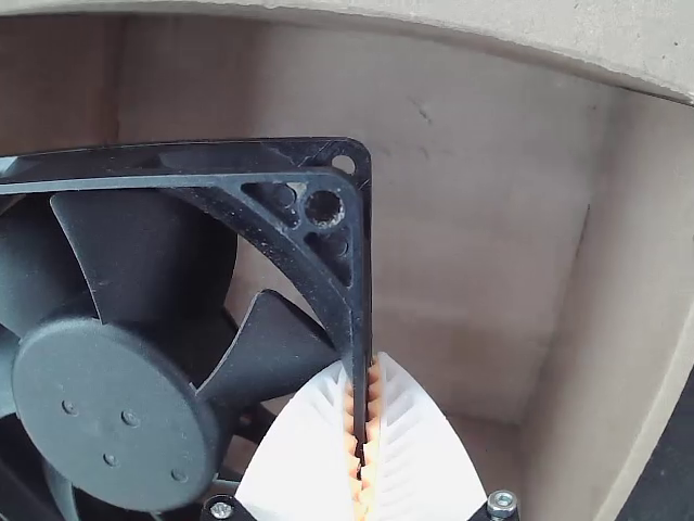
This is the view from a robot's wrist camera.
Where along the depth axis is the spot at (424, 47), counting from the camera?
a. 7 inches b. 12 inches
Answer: a
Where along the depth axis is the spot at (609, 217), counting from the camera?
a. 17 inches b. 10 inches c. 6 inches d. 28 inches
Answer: c
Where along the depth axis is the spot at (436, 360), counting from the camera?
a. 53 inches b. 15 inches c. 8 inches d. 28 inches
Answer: c
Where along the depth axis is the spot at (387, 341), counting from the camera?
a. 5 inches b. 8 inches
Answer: b
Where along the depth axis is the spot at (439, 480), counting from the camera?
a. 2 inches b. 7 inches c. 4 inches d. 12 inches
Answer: c
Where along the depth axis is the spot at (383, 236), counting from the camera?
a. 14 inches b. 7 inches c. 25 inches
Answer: b
